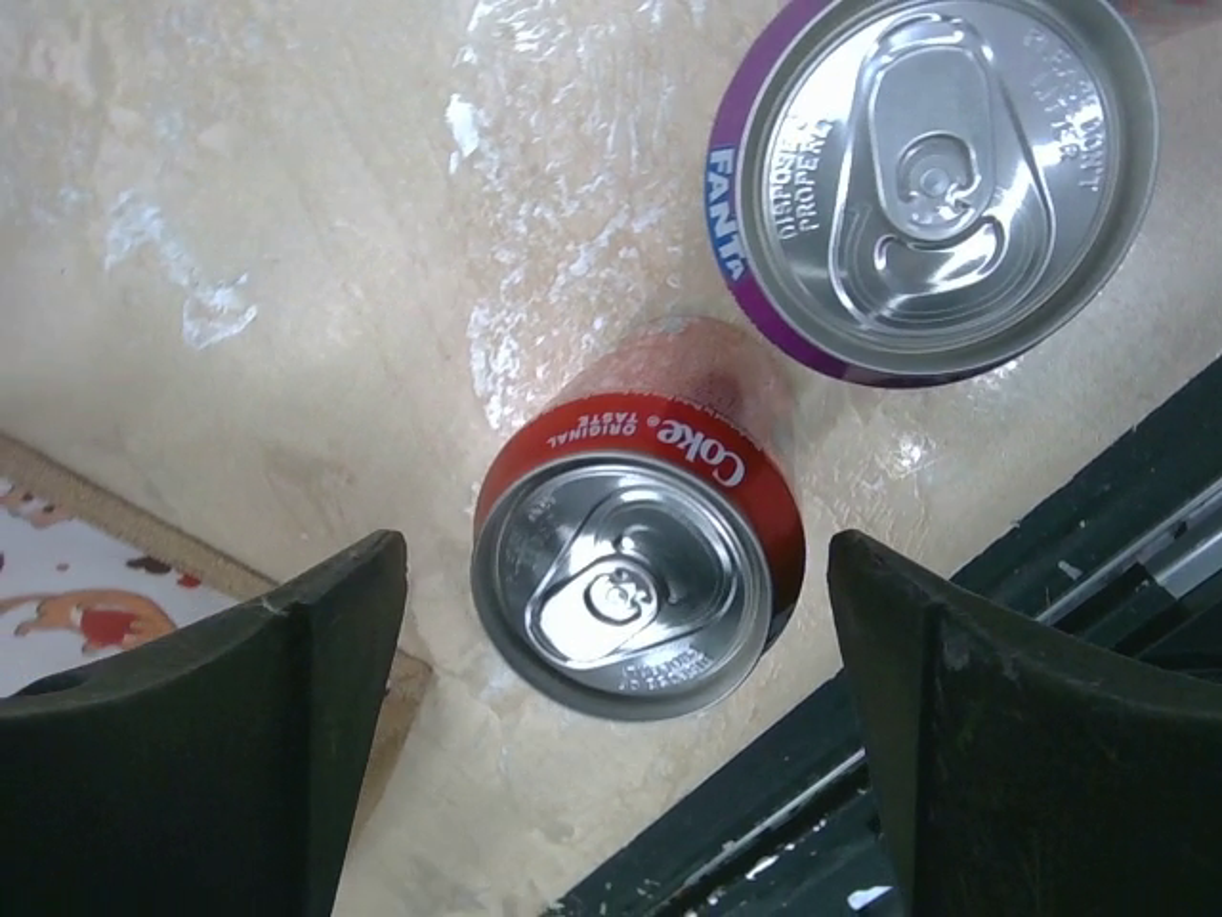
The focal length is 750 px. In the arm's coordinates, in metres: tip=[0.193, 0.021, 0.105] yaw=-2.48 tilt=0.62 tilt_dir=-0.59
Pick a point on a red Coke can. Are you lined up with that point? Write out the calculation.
Red Coke can: pixel (634, 575)
Where the gripper would land if lowered straight down: (617, 548)
Gap right in the picture ≈ 0.008 m
Gap up in the picture ≈ 0.005 m, after correcting for the viewing angle (in raw pixels, the point is below the landing spot)
Picture right, in the arm's axes = (cos(yaw), sin(yaw)) = (cos(-2.48), sin(-2.48)) = (-0.789, -0.614)
Picture up, in the arm's axes = (-sin(yaw), cos(yaw)) = (0.614, -0.789)
Move = gap right × picture right + gap up × picture up = 0.008 × (-0.789, -0.614) + 0.005 × (0.614, -0.789) = (-0.003, -0.009) m
Goal = tip + move = (0.193, 0.021) + (-0.003, -0.009) = (0.190, 0.012) m
Length of the move = √((-0.003)² + (-0.009)²) = 0.009 m
Lined up (within 0.02 m)? 0.009 < 0.02, so yes
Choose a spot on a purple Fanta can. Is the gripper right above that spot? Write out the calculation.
Purple Fanta can: pixel (946, 172)
Where the gripper would land if lowered straight down: (617, 548)
Gap right in the picture ≈ 0.051 m
Gap up in the picture ≈ 0.068 m
Picture right, in the arm's axes = (cos(yaw), sin(yaw)) = (cos(-2.48), sin(-2.48)) = (-0.789, -0.614)
Picture up, in the arm's axes = (-sin(yaw), cos(yaw)) = (0.614, -0.789)
Move = gap right × picture right + gap up × picture up = 0.051 × (-0.789, -0.614) + 0.068 × (0.614, -0.789) = (0.002, -0.085) m
Goal = tip + move = (0.193, 0.021) + (0.002, -0.085) = (0.195, -0.064) m
Length of the move = √(0.002² + (-0.085)²) = 0.085 m
Lined up (within 0.02 m)? 0.085 ≥ 0.02, so no
